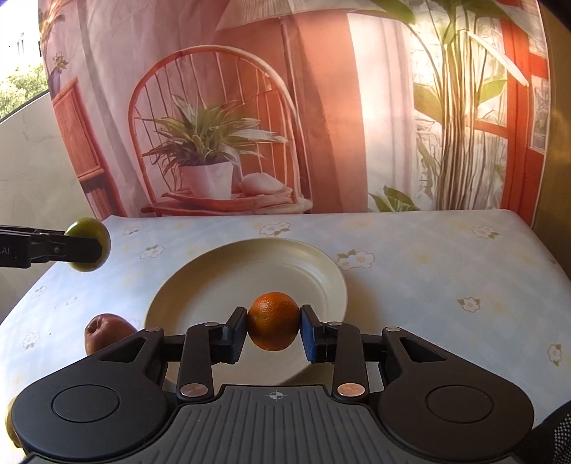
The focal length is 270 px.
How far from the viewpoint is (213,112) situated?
448 mm

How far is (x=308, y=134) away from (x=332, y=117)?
53mm

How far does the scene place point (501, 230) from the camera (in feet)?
0.906

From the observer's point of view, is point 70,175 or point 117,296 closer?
point 117,296

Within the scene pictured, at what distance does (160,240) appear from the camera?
0.429 m

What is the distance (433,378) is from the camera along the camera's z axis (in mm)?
55

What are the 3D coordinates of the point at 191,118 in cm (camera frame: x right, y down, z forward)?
(-16.5, -26.3, 47.1)

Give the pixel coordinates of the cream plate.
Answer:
[221, 282]

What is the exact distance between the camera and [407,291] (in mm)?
239

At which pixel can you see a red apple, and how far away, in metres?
(107, 332), 0.191 metres

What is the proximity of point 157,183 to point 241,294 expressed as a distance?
470mm

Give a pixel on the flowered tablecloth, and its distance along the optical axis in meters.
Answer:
[428, 286], 0.237 meters

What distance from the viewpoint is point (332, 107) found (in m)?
0.397

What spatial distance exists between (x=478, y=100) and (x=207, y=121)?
0.499m

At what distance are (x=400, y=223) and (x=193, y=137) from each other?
1.384 ft

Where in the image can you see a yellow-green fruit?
(9, 425)

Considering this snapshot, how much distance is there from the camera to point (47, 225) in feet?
2.602

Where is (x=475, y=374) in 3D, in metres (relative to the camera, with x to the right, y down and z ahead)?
(0.056, 0.034, 0.052)

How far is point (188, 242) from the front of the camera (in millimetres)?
400

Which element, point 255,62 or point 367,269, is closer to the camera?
point 367,269

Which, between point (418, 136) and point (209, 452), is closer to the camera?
point (209, 452)
